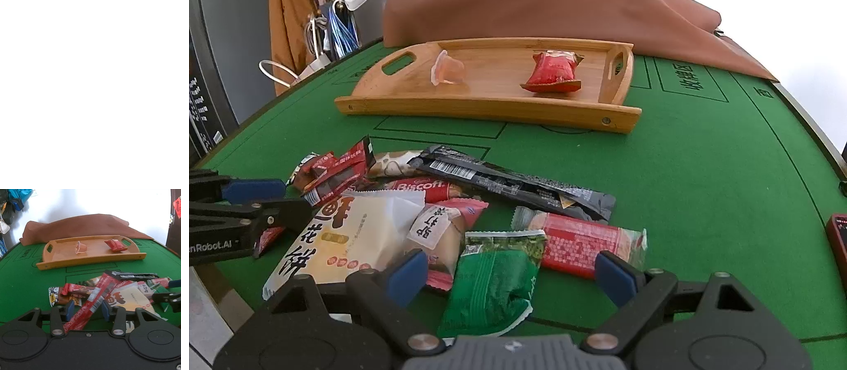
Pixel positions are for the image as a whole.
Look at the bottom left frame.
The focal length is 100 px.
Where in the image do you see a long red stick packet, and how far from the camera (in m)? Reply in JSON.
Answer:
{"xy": [99, 292], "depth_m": 0.153}

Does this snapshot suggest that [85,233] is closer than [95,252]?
No

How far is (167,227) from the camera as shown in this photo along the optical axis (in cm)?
103.0

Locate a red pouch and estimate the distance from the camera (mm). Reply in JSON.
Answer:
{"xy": [115, 244], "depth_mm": 360}

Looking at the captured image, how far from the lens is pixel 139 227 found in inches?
40.37

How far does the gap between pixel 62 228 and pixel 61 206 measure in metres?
0.511

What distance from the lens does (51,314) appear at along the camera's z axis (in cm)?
8.3

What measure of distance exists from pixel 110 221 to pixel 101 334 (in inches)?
27.70

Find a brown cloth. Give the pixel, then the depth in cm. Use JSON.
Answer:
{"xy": [82, 226], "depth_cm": 55.7}

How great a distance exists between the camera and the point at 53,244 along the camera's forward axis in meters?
0.436

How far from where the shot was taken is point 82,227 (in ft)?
1.824

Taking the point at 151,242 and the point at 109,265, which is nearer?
the point at 109,265

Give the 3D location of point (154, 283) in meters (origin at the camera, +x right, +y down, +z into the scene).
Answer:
(0.167, 0.012, 0.233)

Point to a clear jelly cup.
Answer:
(80,248)

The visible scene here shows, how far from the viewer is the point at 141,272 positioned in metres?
0.289

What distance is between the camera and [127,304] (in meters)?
0.165

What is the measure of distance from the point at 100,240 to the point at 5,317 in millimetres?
494

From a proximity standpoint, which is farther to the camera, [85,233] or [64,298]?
[85,233]

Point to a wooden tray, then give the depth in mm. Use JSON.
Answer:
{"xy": [89, 261], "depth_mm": 317}

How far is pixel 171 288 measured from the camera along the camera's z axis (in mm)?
223

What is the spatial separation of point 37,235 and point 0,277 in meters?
0.333

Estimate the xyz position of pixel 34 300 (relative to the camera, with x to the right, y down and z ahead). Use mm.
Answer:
(-128, 48, 211)
